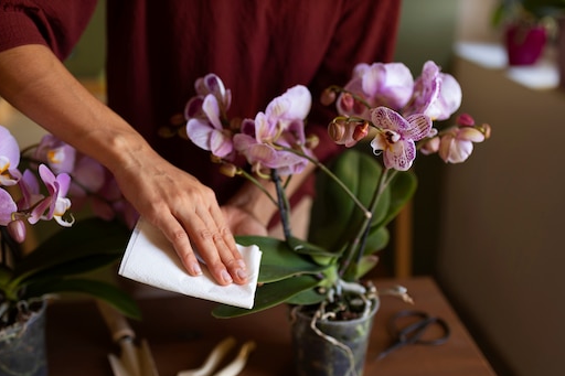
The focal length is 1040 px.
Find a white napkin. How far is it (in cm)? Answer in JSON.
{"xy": [173, 275], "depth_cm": 121.2}
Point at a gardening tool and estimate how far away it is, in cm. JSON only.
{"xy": [132, 367], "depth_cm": 140.8}
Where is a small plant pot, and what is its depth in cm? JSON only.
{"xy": [8, 360], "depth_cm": 132.0}
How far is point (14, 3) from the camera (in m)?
1.280
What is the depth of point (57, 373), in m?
1.411
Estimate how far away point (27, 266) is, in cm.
136.2
